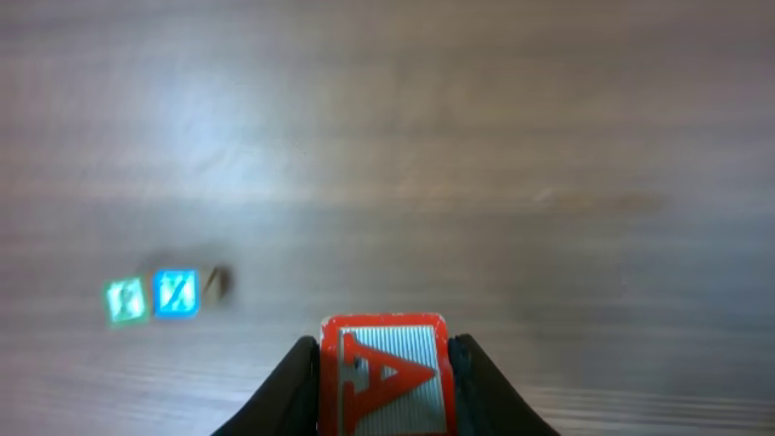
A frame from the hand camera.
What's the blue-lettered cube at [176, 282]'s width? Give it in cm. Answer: about 3.0 centimetres
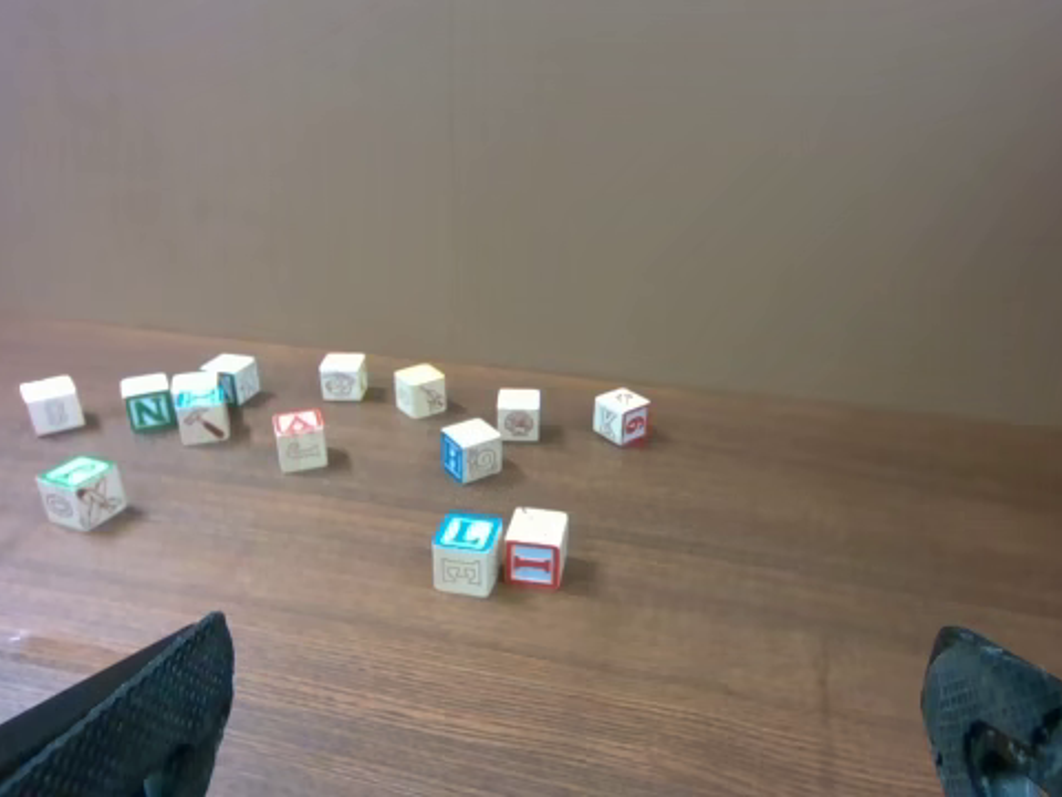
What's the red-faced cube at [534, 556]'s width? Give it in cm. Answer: about 3.1 centimetres
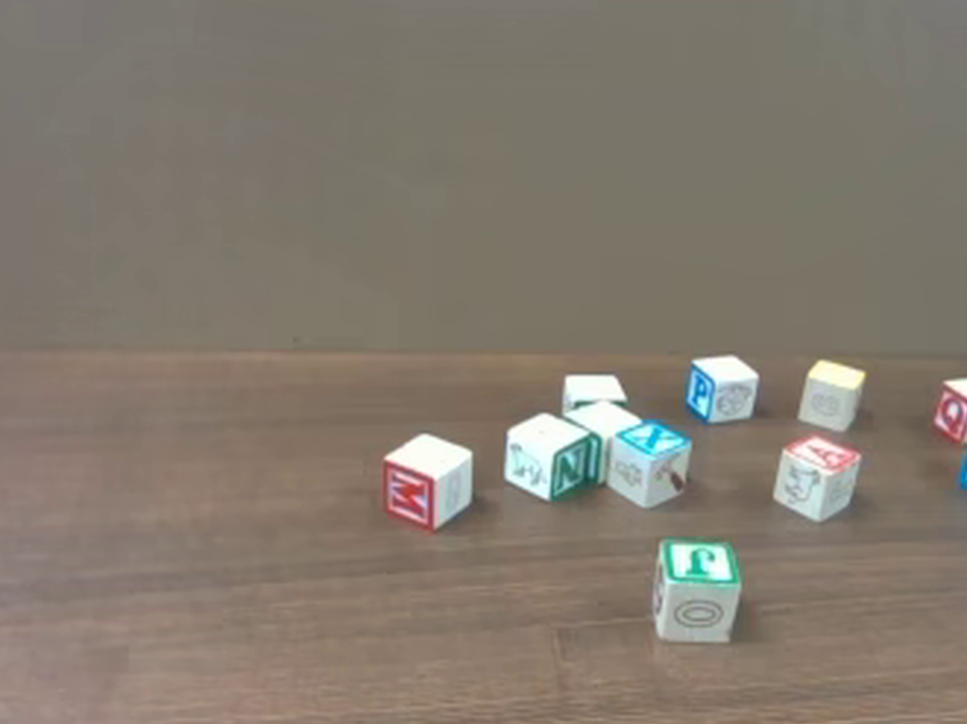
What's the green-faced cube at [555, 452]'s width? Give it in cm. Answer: about 4.8 centimetres
